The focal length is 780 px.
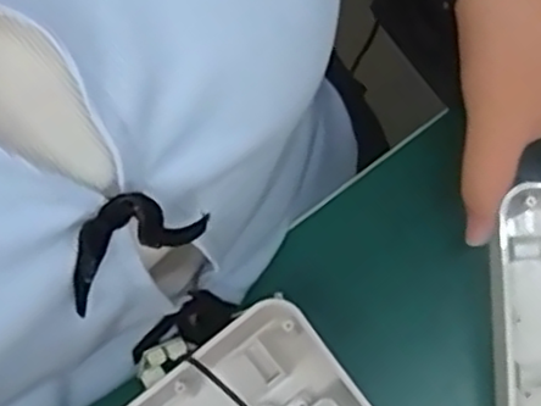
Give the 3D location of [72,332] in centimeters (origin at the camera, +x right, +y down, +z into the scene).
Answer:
(-6.7, 4.4, 28.5)

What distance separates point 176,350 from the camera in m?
0.355

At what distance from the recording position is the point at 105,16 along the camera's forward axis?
0.746ft

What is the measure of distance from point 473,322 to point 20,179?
0.237 metres

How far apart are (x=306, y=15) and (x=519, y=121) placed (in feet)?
0.359

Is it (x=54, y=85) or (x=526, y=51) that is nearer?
(x=54, y=85)

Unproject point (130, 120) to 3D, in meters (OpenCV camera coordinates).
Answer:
(-0.040, -0.025, 0.242)

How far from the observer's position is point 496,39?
0.326m

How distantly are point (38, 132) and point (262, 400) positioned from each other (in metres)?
0.186

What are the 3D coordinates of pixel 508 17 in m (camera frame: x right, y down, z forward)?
(0.101, -0.079, 0.322)

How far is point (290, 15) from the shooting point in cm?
27.4

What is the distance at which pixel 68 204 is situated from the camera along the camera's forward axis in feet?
0.815

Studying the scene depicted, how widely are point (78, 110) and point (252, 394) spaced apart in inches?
7.22

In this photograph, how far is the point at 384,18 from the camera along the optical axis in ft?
1.354

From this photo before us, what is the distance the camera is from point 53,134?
0.792 ft

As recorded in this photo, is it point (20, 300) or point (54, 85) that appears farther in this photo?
point (20, 300)

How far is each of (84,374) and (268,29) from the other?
170 millimetres

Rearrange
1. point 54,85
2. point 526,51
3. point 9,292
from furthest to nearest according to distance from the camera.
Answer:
point 526,51, point 9,292, point 54,85

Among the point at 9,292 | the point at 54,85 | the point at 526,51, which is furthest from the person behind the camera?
the point at 526,51

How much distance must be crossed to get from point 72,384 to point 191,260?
72 mm

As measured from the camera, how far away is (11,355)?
276mm

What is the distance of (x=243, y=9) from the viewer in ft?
0.840

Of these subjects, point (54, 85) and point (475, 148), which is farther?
point (475, 148)
